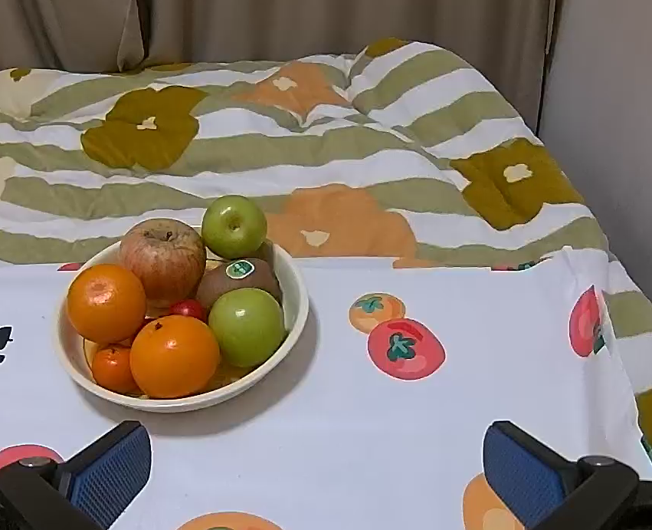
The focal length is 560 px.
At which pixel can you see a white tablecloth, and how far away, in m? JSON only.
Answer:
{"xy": [381, 435], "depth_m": 0.373}

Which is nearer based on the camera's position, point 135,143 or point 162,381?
point 162,381

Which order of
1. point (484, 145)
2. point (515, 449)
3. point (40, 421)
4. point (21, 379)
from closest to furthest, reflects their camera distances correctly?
point (515, 449) < point (40, 421) < point (21, 379) < point (484, 145)

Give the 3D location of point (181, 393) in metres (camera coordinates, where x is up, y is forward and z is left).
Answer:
(-0.082, 0.354, 0.093)

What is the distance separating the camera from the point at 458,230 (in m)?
0.82

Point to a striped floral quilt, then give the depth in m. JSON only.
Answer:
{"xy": [150, 144], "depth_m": 1.006}

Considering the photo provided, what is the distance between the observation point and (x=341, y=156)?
938 millimetres

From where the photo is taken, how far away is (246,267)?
0.43m

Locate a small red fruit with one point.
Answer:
(188, 307)

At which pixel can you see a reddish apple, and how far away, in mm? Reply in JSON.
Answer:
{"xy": [161, 258], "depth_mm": 416}

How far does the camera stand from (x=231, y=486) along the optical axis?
0.34m

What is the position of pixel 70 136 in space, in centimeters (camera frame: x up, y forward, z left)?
(26.4, 104.9, 50.9)

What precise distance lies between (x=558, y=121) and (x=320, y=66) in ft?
2.04

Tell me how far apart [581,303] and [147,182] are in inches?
28.48

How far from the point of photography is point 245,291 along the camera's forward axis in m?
0.40

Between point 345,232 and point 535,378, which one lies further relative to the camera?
point 345,232

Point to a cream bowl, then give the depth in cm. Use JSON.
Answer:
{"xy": [297, 313], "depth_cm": 41.9}

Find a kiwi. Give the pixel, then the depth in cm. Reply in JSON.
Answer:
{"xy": [240, 281], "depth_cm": 42.6}

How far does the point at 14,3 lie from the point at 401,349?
1382 millimetres

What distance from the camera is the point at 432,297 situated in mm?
479

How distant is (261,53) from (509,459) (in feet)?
4.73

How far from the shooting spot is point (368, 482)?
1.131ft

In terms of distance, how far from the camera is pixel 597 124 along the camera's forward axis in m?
1.16
